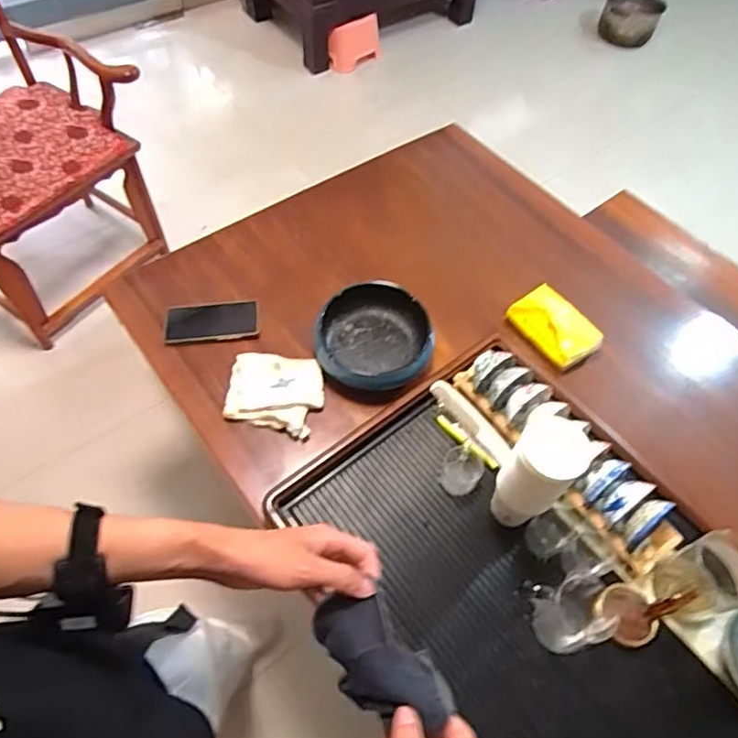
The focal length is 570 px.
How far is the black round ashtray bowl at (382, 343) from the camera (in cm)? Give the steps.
Opposite edges: (314, 336), (434, 336)
True span ~ 21.3 cm
Span in pixels = 434 - 314 = 120 px
Depth = focal length * true span / span in pixels = 570 * 21.3 / 120 = 101.2 cm
